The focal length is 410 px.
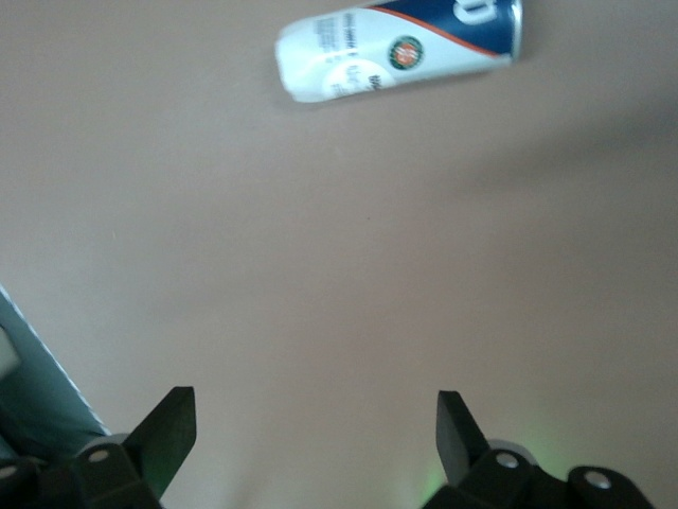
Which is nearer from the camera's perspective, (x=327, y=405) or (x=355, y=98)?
(x=355, y=98)

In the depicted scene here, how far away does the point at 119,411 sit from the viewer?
0.739 m

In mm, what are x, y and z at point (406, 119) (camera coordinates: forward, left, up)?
(442, -69, 151)

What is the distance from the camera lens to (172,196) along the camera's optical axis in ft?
1.761

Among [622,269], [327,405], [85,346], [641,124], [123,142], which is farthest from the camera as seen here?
[85,346]

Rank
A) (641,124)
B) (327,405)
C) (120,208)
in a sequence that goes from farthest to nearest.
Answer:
(327,405) → (120,208) → (641,124)

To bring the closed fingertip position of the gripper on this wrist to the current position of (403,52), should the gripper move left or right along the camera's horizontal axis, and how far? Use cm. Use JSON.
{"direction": "right", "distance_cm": 6.3}

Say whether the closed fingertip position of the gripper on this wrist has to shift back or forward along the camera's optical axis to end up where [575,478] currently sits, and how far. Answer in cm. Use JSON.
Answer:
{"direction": "back", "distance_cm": 6.7}

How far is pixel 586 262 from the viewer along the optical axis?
465 mm

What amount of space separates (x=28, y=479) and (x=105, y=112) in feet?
1.710

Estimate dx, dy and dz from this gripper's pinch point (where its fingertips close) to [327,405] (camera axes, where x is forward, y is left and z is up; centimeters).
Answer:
(46.7, 1.2, -16.3)

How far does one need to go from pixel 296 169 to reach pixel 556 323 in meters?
0.370

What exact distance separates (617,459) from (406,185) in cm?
48.7

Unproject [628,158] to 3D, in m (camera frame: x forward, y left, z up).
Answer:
(0.414, -0.292, 0.102)

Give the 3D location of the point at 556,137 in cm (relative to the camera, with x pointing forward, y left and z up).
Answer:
(42.0, -22.1, 12.5)

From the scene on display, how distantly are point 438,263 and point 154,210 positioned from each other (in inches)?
14.97

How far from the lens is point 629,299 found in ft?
1.550

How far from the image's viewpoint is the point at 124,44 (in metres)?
0.468

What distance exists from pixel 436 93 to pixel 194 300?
428mm

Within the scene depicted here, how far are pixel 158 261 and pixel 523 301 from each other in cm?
49.3

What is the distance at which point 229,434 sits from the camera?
0.703m

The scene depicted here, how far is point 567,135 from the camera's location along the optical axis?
417 millimetres

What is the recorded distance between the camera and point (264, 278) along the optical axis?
56.0cm

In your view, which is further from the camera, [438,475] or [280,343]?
[438,475]

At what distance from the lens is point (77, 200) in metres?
0.569

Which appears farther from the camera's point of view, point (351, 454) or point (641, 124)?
point (351, 454)

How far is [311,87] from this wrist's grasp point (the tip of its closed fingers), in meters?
0.315
